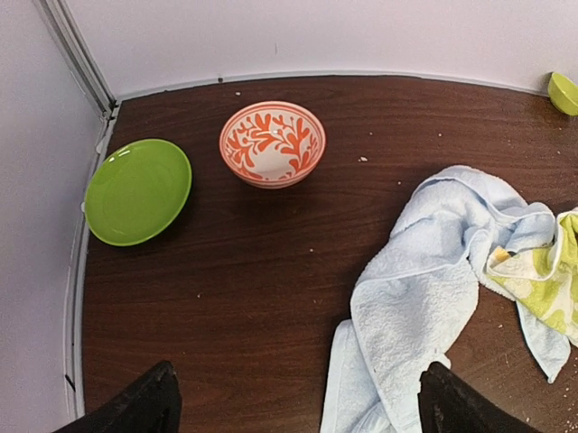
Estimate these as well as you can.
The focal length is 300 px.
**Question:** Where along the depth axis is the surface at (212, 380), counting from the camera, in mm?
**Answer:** 268 mm

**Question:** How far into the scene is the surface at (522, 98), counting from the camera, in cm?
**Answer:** 46.7 cm

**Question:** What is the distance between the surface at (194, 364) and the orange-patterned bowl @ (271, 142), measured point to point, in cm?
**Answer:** 26.8 cm

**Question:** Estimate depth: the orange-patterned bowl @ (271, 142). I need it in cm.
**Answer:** 36.4 cm

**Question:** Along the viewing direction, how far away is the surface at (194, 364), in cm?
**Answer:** 27.3 cm

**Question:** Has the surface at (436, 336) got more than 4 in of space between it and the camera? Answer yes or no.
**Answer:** Yes

